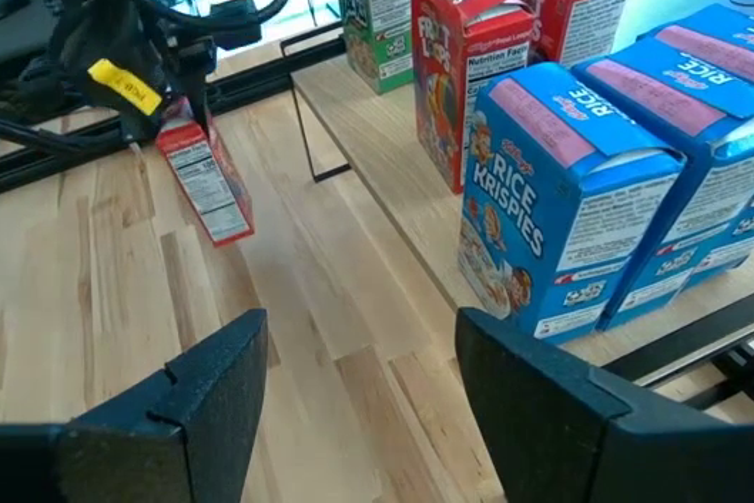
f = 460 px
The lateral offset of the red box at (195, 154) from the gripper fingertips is 119 mm left.
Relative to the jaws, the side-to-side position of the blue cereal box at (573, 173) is 73 mm right.
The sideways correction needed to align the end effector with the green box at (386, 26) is 41 mm right.
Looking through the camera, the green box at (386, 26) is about 380 mm away.
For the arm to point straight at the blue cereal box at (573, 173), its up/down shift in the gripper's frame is 25 mm up.
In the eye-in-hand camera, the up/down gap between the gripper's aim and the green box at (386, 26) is 92 mm up.
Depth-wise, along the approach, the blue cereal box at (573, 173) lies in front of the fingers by 58 mm.
